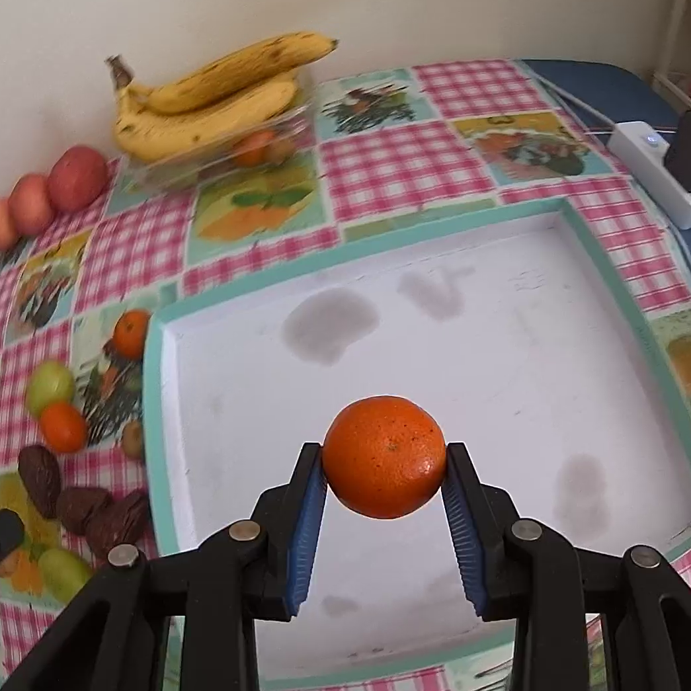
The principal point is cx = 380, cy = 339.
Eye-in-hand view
Q: I need the 3D location of the tangerine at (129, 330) in the camera's coordinate frame (x forward, y left, z up). What is it in inches?
A: [9.6, 6.8, 0.6]
